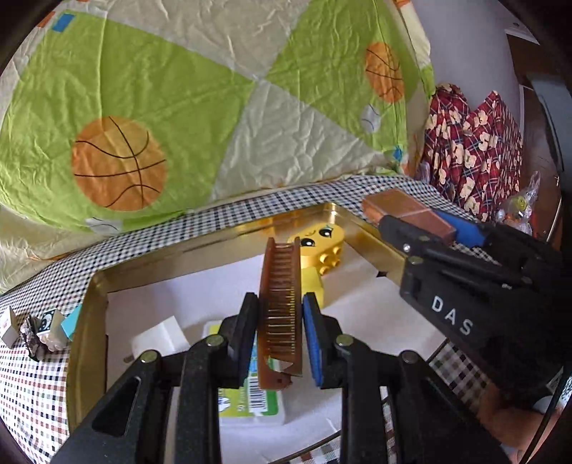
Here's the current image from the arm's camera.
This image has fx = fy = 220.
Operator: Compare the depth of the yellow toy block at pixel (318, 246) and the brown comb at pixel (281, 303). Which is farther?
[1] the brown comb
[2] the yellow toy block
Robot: [2]
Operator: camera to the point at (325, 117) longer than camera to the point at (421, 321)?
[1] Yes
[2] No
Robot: [1]
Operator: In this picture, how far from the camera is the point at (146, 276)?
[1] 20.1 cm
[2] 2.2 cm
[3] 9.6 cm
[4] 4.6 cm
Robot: [1]
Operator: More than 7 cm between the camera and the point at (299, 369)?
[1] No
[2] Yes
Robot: [2]
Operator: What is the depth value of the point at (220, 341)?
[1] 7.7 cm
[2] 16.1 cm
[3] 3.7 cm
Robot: [1]
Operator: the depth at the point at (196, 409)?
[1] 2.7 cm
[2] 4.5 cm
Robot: [2]
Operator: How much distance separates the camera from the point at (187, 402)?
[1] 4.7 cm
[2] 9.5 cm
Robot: [1]
